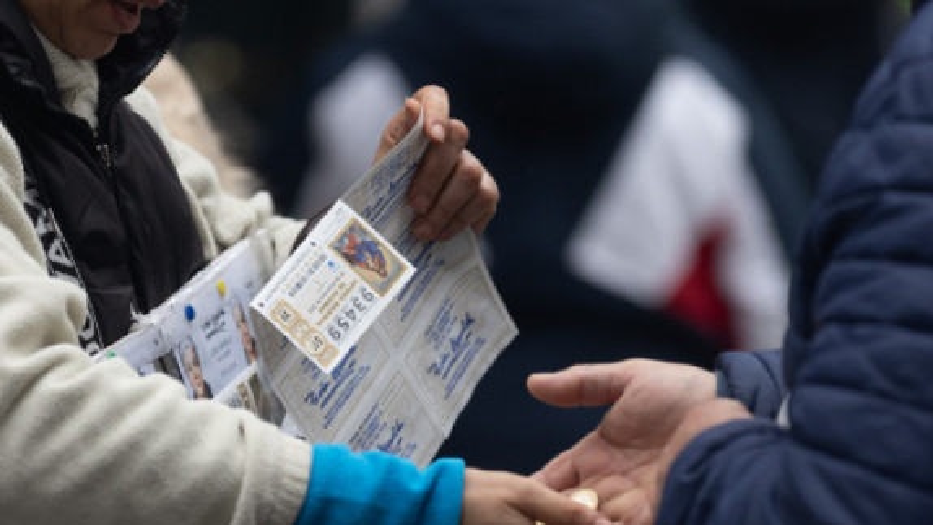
> Estimate, in the real 3D scene, the distance from the spot at pixel (x=379, y=216) to the lottery ticket @ (x=334, y=286). Answer in m. A rough figure will do.
0.1 m
> need distance the spot at pixel (x=262, y=460) to the spot at pixel (x=520, y=421)
Answer in m. A rough figure will do.
0.8 m
> What's the camera's distance to the lottery ticket @ (x=334, y=286)? Answer in m. A rough figure will do.
1.7 m
> Which one is closer up, the spot at pixel (x=262, y=460) or the spot at pixel (x=520, y=421)?
the spot at pixel (x=262, y=460)
> So how far away from us is the spot at pixel (x=379, y=216) in this picture? Answer in m. A rough figure will do.
1.8 m
> Depth estimate for the spot at pixel (x=412, y=403), please. Answer in m. A rough figure will do.
1.8 m
